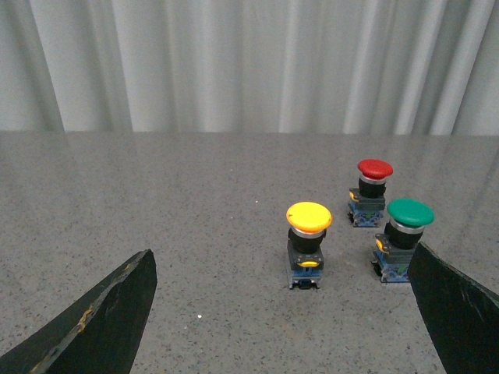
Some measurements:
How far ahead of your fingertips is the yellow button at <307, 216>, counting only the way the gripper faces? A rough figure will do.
0.14 m
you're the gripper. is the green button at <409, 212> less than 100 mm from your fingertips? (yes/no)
no
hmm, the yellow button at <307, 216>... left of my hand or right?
right
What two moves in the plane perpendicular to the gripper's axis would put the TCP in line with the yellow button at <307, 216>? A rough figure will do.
right: 0.04 m / down: 0.08 m
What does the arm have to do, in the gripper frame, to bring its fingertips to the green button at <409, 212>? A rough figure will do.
right: 0.13 m / down: 0.08 m / forward: 0.15 m
